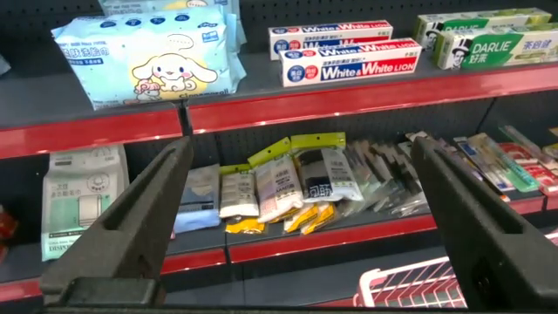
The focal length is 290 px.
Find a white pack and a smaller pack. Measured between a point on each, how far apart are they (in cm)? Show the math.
White pack: pixel (324, 35), depth ≈ 47.0 cm
Smaller pack: pixel (330, 186), depth ≈ 67.1 cm
Offset in the image plane ≈ 27.0 cm
Depth offset = 67.1 - 47.0 = 20.1 cm
Total distance = √(offset in the image plane² + depth offset²) = √(27.0² + 20.1²) = 33.7 cm
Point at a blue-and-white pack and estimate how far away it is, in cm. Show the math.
Location: (155, 56)
Edge pixels: (71, 65), (237, 45)
Apparent size = √((237 - 71)² + (65 - 45)²) = 167 px
True size ≈ 20.5 cm
Depth = focal length · true size / apparent size = 290 · 20.5 / 167 = 35.6 cm
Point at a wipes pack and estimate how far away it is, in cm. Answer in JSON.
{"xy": [85, 181], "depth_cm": 69.8}
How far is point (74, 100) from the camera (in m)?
0.421
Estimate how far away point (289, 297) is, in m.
0.928
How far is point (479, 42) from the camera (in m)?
0.424
